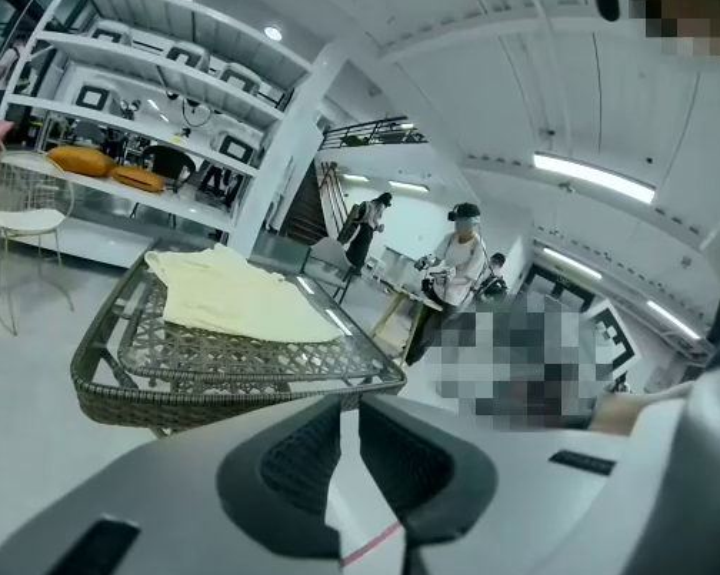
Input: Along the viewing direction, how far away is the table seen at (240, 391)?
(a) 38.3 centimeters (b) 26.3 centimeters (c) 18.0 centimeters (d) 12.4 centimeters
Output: b
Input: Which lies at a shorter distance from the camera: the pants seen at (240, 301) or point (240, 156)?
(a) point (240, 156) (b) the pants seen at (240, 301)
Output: b
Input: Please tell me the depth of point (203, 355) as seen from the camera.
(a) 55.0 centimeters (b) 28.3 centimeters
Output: b
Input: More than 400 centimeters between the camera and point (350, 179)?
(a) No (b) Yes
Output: b
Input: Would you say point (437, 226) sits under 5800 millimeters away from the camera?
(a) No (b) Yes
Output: b
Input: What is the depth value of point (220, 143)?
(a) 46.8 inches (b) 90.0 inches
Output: a
